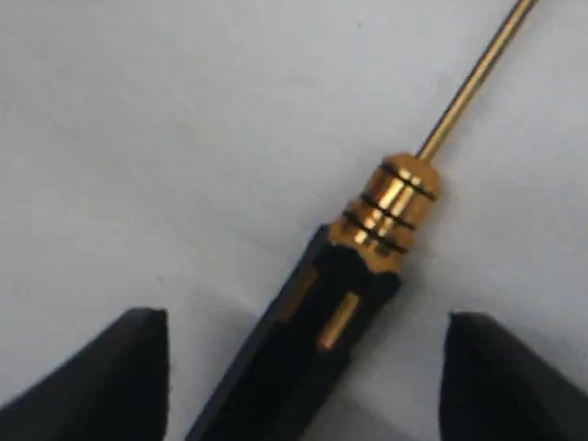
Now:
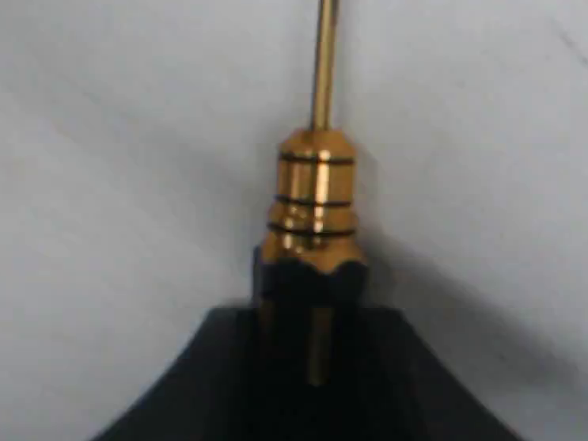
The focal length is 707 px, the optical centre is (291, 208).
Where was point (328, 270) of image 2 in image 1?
moved
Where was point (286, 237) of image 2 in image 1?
moved
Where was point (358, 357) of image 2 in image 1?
on the gripper
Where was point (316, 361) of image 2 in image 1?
on the gripper
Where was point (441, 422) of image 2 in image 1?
on the gripper
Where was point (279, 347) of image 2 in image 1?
on the gripper
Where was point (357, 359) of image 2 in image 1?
on the gripper
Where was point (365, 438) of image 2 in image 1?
on the gripper
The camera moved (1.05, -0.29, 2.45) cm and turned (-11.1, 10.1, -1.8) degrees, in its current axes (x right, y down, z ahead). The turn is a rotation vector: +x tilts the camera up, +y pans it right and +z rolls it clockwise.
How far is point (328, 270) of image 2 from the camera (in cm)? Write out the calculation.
Same point in image 1: it moved, so can't triangulate
Depth by eye ≈ 10.2 cm
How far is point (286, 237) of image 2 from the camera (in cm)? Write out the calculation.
Same point in image 1: it moved, so can't triangulate
Depth by eye ≈ 10.3 cm
